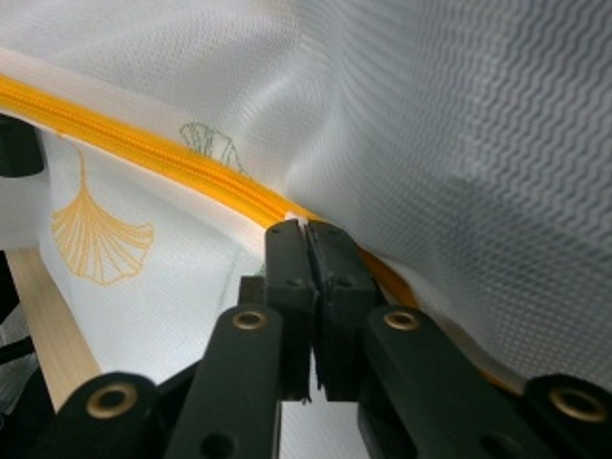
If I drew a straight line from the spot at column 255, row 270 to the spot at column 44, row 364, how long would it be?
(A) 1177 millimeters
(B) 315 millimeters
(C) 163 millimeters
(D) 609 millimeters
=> C
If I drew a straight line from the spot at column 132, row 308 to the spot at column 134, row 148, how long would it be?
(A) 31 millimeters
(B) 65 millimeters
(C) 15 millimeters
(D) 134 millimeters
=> B
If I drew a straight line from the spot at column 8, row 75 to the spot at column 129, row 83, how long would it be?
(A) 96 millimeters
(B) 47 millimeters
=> B
